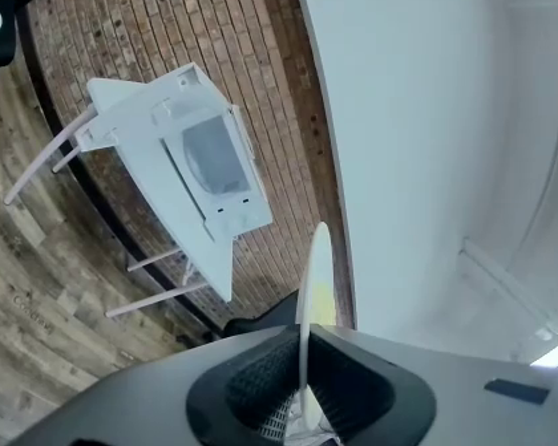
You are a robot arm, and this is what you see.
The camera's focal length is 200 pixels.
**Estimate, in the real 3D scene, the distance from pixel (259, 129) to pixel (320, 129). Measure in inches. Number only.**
12.9

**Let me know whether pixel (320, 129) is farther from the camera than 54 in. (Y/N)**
N

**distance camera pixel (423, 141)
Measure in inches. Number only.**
37.0

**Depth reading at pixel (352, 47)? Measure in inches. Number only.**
27.1

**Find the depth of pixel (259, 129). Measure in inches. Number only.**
39.1

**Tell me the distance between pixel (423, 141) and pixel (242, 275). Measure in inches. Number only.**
60.2

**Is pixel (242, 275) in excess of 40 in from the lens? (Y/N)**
Y

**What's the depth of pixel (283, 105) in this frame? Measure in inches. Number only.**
37.0

